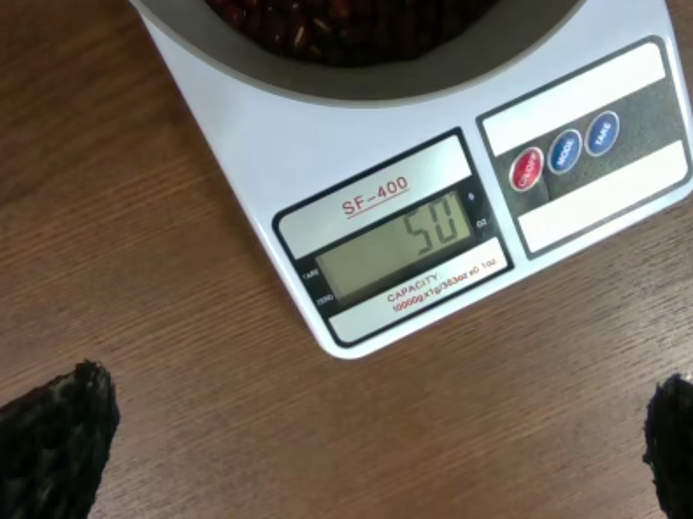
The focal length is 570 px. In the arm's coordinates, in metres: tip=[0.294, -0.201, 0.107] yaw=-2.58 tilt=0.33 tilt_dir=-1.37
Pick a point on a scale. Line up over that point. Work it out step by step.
Scale: pixel (416, 202)
Where the gripper would land: (354, 262)
Offset right in the image ~ 0.020 m
Offset up in the image ~ 0.021 m
Image right, in the arm's axes = (cos(yaw), sin(yaw)) = (cos(-2.58), sin(-2.58)) = (-0.846, -0.533)
Image up, in the arm's axes = (-sin(yaw), cos(yaw)) = (0.533, -0.846)
Move = offset right * image right + offset up * image up = 0.020 * (-0.846, -0.533) + 0.021 * (0.533, -0.846) = (-0.006, -0.028) m
Target = tip + move = (0.294, -0.201) + (-0.006, -0.028) = (0.288, -0.229) m
Length of the move = sqrt((-0.006)**2 + (-0.028)**2) = 0.029 m
Lined up already (within 0.02 m)? 0.029 >= 0.02, so no
